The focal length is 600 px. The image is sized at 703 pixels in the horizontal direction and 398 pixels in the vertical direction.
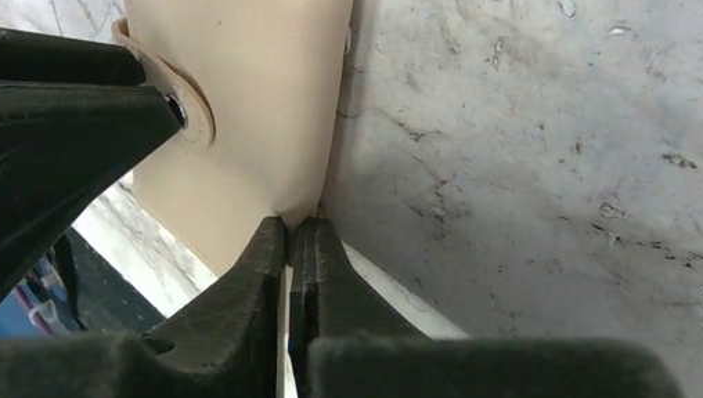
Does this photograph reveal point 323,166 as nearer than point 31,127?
No

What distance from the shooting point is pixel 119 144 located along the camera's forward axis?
0.137 meters

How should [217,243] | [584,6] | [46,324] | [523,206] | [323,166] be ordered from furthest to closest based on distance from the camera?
[46,324] > [217,243] > [323,166] > [523,206] > [584,6]

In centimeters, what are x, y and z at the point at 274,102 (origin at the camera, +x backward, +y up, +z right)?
(-12.7, 2.1, -1.7)

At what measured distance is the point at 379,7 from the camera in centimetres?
11.3

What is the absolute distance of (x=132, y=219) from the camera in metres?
0.249

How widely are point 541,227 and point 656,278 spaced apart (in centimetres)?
2.0

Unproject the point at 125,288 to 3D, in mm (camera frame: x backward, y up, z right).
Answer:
(-301, -45, -114)

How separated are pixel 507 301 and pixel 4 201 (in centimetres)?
10.5

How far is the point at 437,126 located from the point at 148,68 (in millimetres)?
84

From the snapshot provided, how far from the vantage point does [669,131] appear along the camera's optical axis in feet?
0.291

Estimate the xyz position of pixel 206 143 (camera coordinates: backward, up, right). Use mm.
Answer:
(-152, 15, -37)

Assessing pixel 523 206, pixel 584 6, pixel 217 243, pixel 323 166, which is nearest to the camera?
pixel 584 6

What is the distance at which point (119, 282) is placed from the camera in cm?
30.1

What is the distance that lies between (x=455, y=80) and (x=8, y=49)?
0.334ft

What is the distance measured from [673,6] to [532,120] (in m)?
0.029

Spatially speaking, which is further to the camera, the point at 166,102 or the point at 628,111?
the point at 166,102

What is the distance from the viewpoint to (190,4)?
132 mm

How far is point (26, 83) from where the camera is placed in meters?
0.127

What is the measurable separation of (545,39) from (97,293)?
1.014 feet

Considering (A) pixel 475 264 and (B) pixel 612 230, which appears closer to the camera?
(B) pixel 612 230

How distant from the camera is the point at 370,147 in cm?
13.2

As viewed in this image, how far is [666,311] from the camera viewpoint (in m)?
0.103
